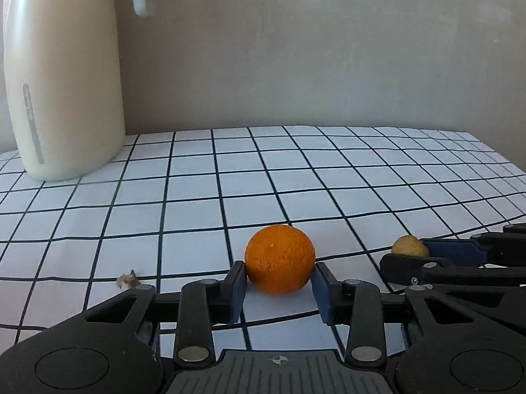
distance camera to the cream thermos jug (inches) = 7.5
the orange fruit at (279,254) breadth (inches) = 1.4
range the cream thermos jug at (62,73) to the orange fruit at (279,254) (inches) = 9.5
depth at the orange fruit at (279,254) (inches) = 5.6
